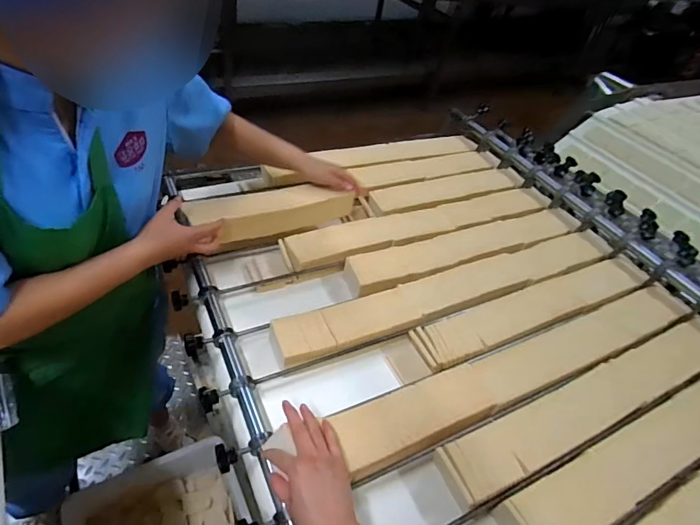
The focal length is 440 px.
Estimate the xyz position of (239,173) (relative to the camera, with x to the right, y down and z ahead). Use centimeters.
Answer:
(-28.6, -22.8, 111.1)

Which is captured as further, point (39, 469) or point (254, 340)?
point (39, 469)

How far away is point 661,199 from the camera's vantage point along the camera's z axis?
4.166 feet

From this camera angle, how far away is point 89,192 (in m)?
0.55

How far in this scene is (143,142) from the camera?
0.62 m

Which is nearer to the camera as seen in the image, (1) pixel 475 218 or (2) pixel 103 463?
(1) pixel 475 218

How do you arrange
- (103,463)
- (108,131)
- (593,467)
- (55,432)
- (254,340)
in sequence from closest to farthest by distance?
(108,131)
(593,467)
(254,340)
(55,432)
(103,463)

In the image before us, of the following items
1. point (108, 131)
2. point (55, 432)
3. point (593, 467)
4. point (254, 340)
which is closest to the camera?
point (108, 131)

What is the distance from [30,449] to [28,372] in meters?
0.25

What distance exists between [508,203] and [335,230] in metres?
0.42

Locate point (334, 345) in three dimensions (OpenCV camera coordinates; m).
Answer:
(-0.025, 0.132, 0.696)

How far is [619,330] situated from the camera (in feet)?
2.96

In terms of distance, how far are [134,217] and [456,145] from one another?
0.91 m

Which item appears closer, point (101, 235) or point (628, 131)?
point (101, 235)

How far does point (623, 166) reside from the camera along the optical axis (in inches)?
54.99

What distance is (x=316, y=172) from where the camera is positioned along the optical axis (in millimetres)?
894

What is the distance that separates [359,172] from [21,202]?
74.3 cm

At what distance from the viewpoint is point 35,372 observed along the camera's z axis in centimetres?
73.0

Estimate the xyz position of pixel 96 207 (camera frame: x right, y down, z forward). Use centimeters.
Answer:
(-34.6, -7.5, 57.2)

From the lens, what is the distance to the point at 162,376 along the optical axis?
47.54 inches

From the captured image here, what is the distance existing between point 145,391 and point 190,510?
0.43 metres

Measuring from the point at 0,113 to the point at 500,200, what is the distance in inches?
37.58

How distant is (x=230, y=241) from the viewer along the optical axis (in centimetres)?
80.5
